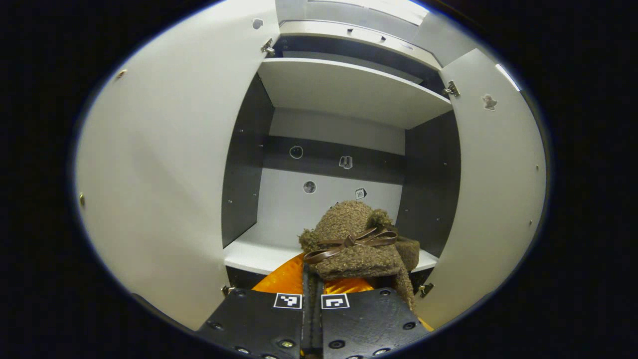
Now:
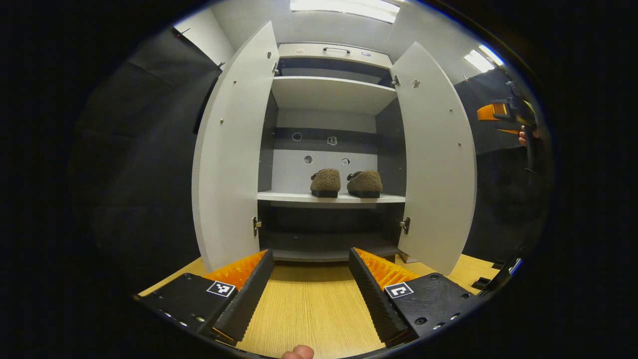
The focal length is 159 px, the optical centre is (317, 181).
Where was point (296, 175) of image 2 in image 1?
[291, 210]
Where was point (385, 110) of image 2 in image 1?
[424, 126]
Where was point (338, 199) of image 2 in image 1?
hidden
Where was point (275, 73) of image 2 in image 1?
[268, 53]
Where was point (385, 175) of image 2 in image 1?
[411, 217]
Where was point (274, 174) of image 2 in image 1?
[261, 206]
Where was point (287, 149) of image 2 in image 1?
[281, 169]
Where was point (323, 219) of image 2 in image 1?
hidden
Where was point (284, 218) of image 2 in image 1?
hidden
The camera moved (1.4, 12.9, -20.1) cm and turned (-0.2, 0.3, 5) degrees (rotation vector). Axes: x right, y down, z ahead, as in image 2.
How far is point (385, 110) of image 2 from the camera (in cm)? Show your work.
Same point in image 1: (424, 126)
Lens distortion: too large to triangulate
Depth ≈ 57.8 cm
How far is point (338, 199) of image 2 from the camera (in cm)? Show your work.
Same point in image 1: hidden, so can't triangulate
Depth ≈ 41.1 cm
